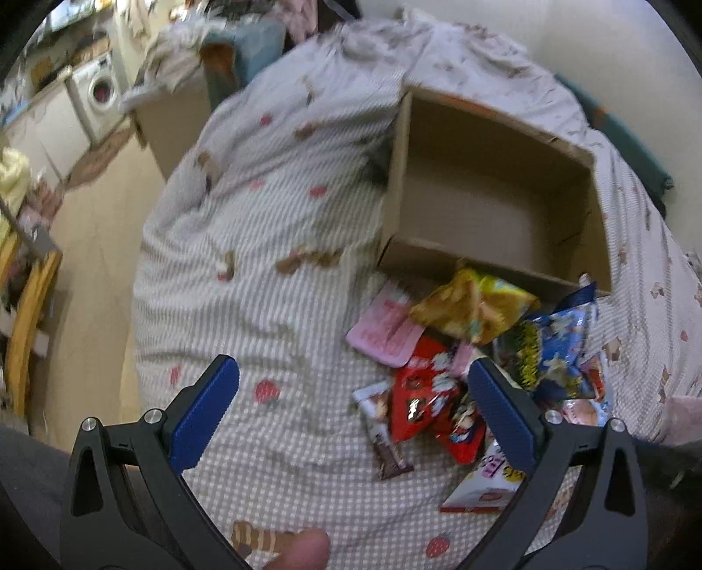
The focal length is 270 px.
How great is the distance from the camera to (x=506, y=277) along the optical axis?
0.704ft

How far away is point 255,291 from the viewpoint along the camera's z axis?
25.1 cm

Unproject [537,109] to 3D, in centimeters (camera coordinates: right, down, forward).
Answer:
(61.0, -56.6, 59.9)

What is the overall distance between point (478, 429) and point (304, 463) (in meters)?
0.143

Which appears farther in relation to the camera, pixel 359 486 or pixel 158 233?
pixel 158 233

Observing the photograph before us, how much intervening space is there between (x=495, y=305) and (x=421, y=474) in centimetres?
15.9

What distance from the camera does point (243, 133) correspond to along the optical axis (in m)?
0.343

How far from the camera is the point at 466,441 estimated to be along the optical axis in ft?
0.558

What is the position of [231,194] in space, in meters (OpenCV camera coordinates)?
(-0.170, -0.121, 0.337)

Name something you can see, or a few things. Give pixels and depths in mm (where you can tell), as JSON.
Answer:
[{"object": "blue bag", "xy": [553, 346], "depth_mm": 185}, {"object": "washing machine", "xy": [101, 90]}, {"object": "pink packet", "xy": [386, 329], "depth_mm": 246}, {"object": "red packet", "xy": [421, 401], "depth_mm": 185}, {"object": "yellow bag", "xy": [472, 309], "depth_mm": 194}, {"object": "checked bedspread", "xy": [272, 245], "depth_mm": 289}]

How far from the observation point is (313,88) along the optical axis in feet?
1.432

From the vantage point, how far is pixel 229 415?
0.197 meters

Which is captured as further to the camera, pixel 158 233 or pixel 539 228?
pixel 539 228

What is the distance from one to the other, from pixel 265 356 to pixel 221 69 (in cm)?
43.6

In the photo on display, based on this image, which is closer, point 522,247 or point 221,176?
point 522,247

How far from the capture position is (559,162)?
25.5 cm

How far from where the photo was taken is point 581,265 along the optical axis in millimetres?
265

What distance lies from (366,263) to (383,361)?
0.354 ft
